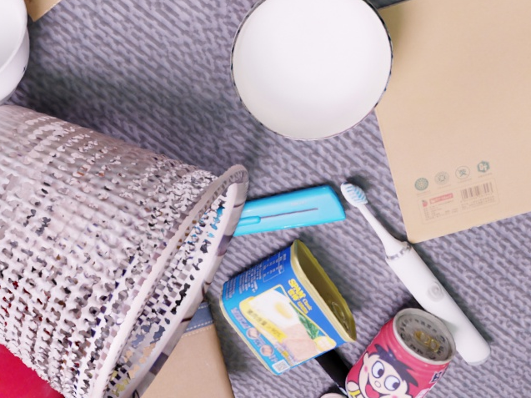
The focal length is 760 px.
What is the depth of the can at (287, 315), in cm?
68.4
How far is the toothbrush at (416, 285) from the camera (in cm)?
67.9
